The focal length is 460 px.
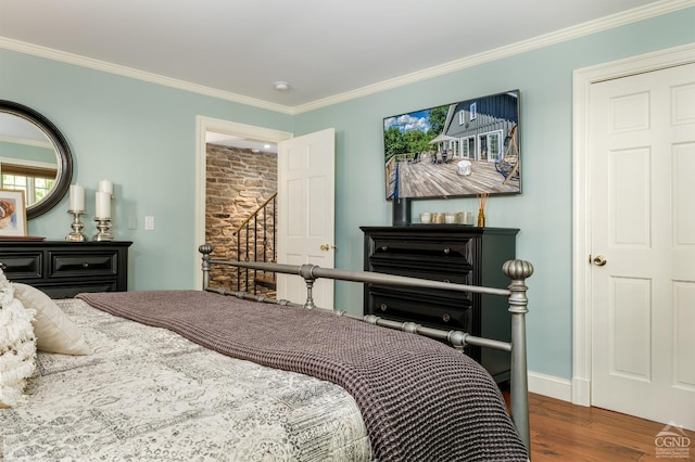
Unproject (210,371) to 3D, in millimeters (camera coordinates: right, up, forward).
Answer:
(-322, -329, 1073)

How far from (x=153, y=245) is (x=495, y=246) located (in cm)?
278

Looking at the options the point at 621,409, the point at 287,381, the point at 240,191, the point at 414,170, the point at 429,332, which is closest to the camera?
the point at 287,381

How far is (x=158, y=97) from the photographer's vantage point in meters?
3.94

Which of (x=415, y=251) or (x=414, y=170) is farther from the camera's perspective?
(x=414, y=170)

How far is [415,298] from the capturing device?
3115mm

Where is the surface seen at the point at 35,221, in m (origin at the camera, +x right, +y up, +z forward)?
(-2.26, 0.07, 3.32)

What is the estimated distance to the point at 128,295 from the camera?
86.7 inches

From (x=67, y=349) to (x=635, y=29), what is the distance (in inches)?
128

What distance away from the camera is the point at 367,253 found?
349cm

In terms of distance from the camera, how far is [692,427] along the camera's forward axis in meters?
2.49

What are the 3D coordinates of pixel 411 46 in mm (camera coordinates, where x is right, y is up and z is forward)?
(451, 1315, 3254)

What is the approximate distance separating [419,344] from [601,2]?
2452 millimetres

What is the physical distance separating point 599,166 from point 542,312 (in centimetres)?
101

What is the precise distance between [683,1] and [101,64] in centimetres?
395

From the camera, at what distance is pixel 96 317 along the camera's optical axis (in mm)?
1765

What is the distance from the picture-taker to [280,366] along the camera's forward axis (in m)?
1.11

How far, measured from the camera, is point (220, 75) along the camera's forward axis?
388 cm

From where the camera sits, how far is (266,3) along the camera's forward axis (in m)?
2.67

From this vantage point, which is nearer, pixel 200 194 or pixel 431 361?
pixel 431 361

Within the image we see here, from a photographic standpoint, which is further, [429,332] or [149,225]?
[149,225]

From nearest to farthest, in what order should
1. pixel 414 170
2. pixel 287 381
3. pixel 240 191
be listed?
pixel 287 381, pixel 414 170, pixel 240 191

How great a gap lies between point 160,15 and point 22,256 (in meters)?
1.78
